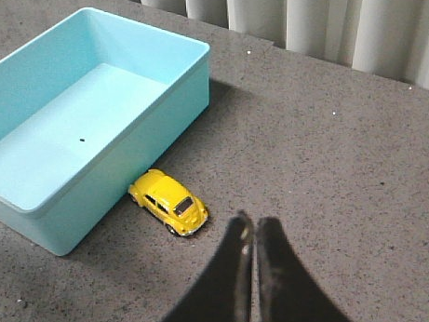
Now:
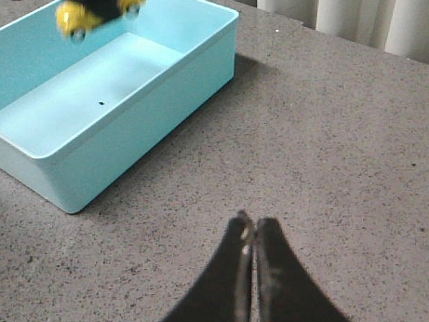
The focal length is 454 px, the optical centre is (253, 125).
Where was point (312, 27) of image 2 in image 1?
[282, 47]
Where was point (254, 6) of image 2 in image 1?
[226, 28]
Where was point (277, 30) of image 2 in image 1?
[249, 51]
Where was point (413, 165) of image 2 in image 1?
[382, 183]
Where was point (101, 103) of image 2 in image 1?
[82, 140]
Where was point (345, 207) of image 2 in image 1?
[321, 230]
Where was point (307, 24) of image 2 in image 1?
[277, 44]
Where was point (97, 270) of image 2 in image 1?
[90, 311]
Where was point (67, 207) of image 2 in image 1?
[57, 250]
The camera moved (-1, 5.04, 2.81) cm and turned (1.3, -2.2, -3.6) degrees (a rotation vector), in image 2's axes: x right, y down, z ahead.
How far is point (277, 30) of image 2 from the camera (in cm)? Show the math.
In image 1: (249, 51)
Lens distortion: small
With the camera's turn undone = (249, 51) rotated by (-1.3, 2.2, 3.6) degrees = (271, 62)
Disparity in y = 62 - 30 = 32 px
Pixels from centre = 62 - 125 = -63 px
Depth = (focal length * move down - pixels from centre * move ahead) / disparity = (454 * 5.04 - (-63) * 2.81) / 32 = (2288.16 - (-177.03)) / 32 = 2465.19 / 32 = 77.0 cm
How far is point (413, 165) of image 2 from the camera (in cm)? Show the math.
In image 1: (382, 183)
Lens distortion: small
With the camera's turn undone = (382, 183) rotated by (-1.3, 2.2, 3.6) degrees = (397, 203)
Disparity in y = 203 - 165 = 38 px
Pixels from centre = 203 - 125 = 78 px
Depth = (focal length * move down - pixels from centre * move ahead) / disparity = (454 * 5.04 - 78 * 2.81) / 38 = (2288.16 - 219.18) / 38 = 2068.98 / 38 = 54.4 cm
